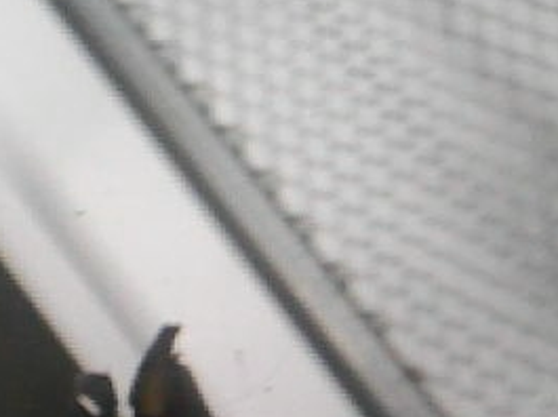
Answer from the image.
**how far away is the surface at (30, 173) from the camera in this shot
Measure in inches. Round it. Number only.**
8

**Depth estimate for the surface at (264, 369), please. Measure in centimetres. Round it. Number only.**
19

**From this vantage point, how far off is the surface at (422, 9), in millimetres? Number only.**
217

